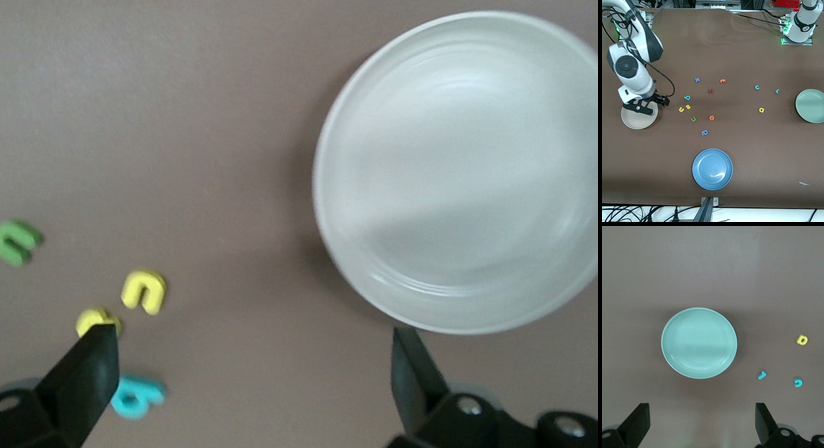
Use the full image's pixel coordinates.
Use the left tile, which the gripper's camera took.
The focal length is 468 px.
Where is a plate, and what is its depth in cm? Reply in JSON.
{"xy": [477, 174], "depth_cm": 30.2}
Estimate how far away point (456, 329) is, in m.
0.30
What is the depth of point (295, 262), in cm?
31.0
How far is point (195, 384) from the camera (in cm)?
32.0
